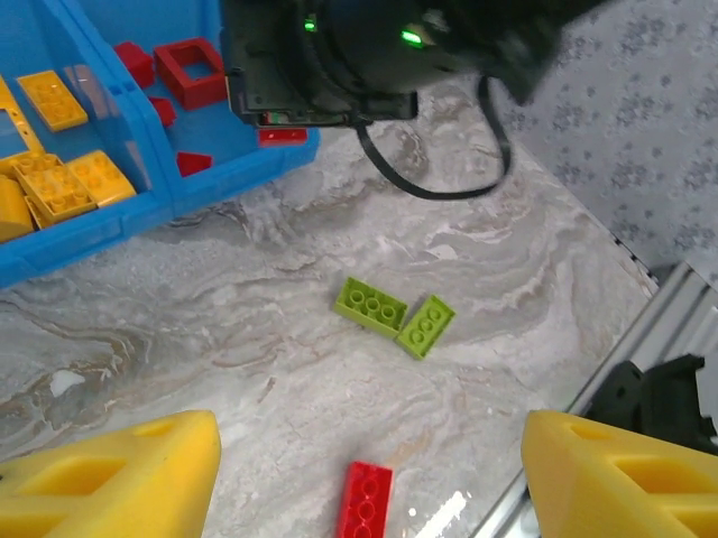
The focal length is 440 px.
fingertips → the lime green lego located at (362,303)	31 cm
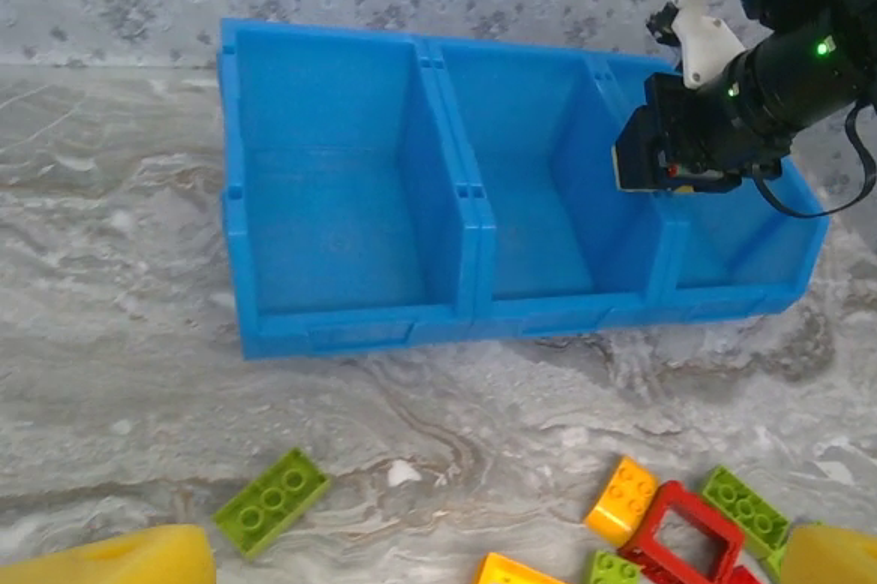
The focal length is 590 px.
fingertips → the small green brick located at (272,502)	30 cm
